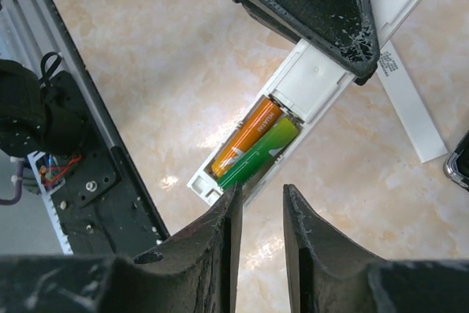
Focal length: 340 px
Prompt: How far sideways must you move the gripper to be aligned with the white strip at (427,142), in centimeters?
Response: right 16.5 cm

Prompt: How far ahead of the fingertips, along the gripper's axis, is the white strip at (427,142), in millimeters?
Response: about 146 mm

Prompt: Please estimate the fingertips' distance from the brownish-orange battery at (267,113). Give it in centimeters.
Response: about 3.4 cm

